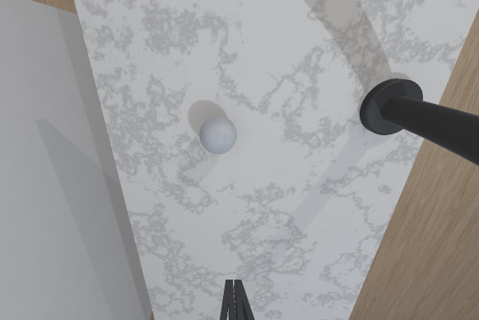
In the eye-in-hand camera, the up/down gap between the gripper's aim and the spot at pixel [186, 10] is 17 cm up.
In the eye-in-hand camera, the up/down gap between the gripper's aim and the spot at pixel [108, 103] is 4 cm up.
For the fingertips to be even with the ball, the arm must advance 26 cm.
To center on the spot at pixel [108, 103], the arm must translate left.
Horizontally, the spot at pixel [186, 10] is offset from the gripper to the left.
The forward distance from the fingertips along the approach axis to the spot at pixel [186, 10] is 33 cm.
